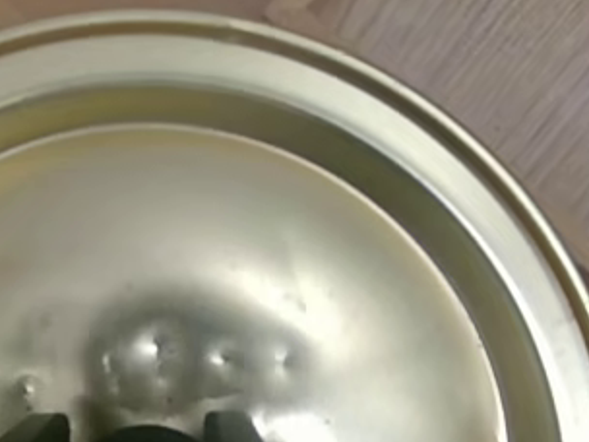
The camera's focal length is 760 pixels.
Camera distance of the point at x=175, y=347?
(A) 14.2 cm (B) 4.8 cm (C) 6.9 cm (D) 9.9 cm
A
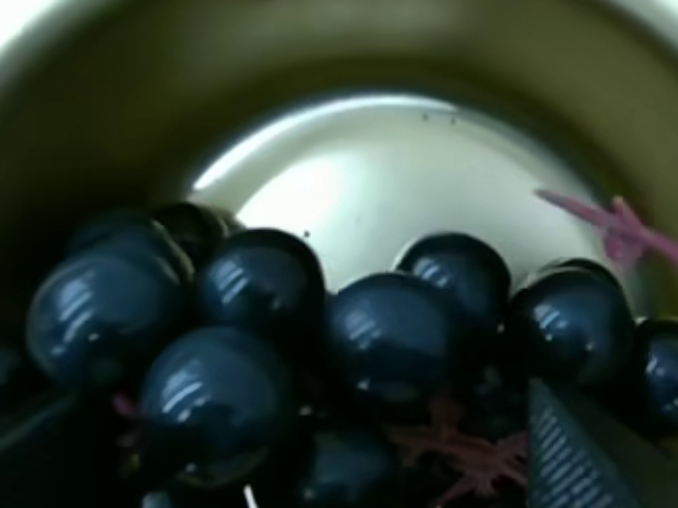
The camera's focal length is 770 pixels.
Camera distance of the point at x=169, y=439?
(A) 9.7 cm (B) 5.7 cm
A
